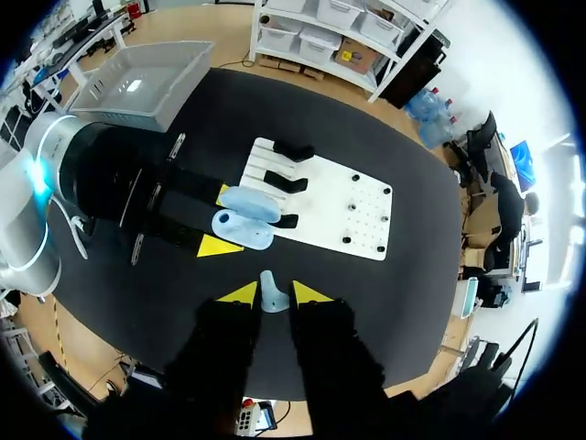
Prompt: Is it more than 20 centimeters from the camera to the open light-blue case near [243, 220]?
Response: no

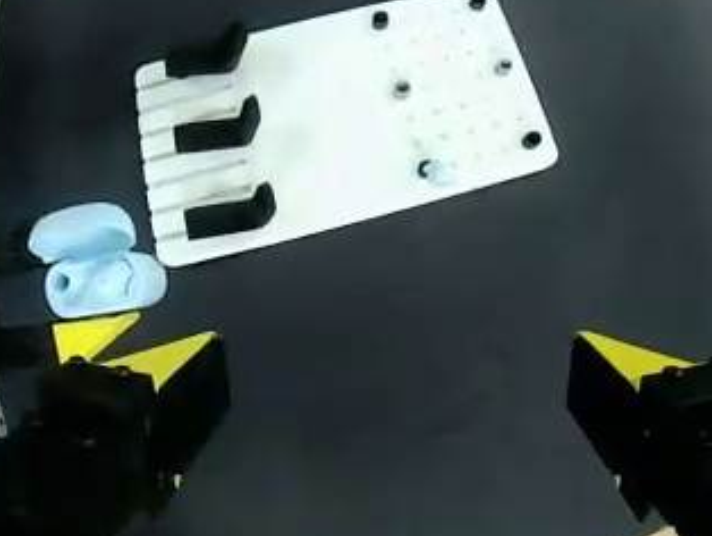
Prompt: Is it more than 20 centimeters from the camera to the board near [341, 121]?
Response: yes

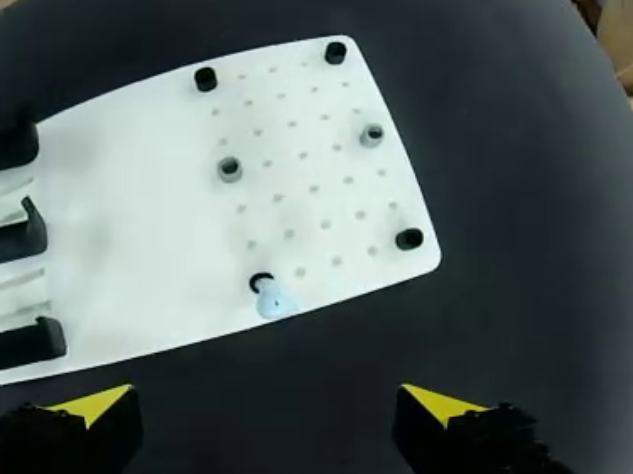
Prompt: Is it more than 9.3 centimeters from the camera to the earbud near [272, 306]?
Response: yes

